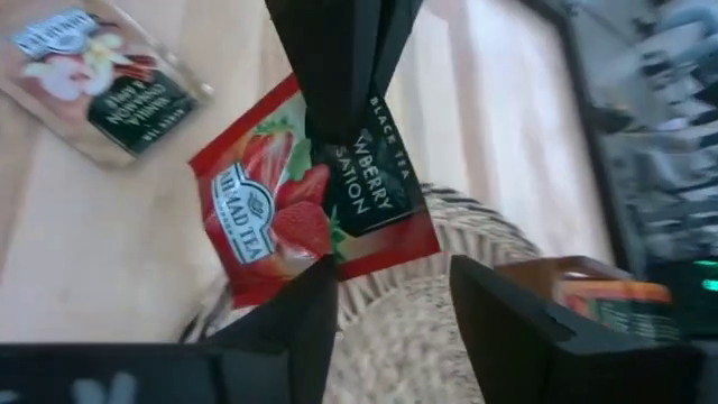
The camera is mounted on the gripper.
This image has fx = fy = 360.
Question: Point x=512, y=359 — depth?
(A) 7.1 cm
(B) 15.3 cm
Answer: (A) 7.1 cm

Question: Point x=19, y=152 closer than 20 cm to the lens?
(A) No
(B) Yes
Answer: (B) Yes

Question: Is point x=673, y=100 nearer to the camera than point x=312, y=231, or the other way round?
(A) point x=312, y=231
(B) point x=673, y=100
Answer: (A) point x=312, y=231

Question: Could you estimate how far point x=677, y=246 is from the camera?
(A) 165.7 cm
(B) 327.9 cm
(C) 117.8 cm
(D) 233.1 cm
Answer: (D) 233.1 cm

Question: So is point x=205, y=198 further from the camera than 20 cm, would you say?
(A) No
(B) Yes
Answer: (A) No

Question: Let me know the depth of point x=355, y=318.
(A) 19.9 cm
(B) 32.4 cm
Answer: (A) 19.9 cm

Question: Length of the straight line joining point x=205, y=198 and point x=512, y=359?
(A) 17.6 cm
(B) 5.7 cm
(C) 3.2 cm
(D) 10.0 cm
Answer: (D) 10.0 cm

